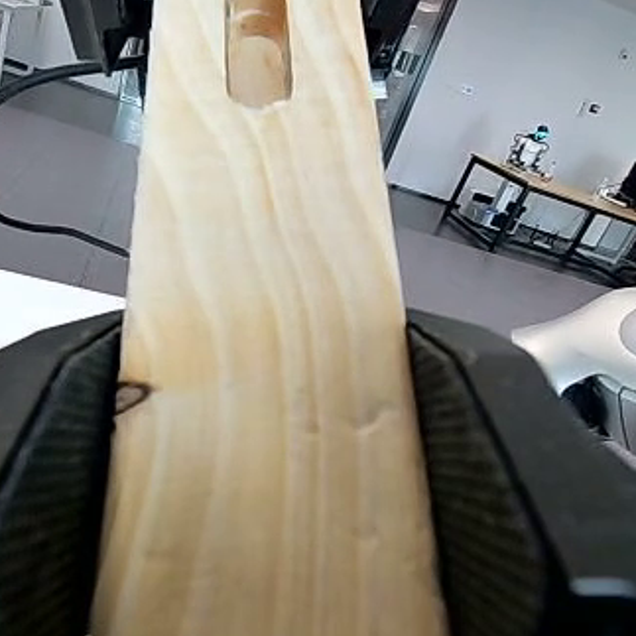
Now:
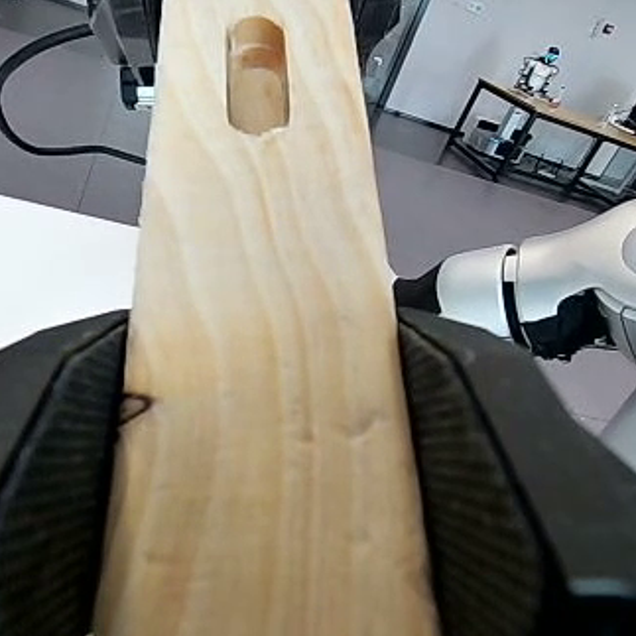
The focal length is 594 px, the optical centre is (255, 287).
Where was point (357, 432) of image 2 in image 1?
moved
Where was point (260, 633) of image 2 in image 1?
moved
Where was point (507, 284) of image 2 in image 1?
hidden
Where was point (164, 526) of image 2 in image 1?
moved
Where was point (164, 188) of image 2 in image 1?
moved
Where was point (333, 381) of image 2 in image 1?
moved
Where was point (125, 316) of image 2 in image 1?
on the gripper
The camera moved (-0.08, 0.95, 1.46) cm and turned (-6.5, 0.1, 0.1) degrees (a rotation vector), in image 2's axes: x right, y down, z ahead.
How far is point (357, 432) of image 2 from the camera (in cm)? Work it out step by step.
Match in image 1: it moved, so can't triangulate
Depth by eye ~ 7.8 cm
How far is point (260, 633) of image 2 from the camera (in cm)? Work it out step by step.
Match in image 1: it moved, so can't triangulate
Depth by eye ~ 6.7 cm
